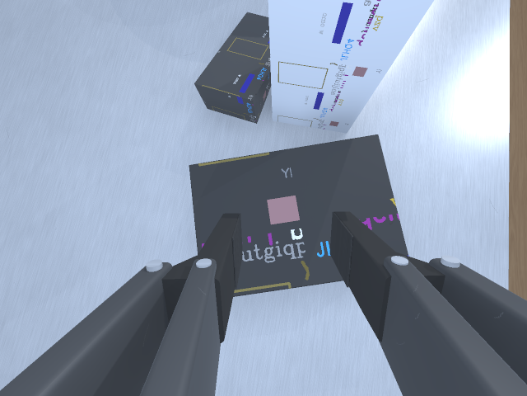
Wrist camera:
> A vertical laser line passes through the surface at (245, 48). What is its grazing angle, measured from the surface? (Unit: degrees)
72
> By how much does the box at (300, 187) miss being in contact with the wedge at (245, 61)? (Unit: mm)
49
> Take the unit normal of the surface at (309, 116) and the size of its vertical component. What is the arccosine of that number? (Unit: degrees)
90
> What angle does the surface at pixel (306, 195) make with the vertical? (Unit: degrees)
90
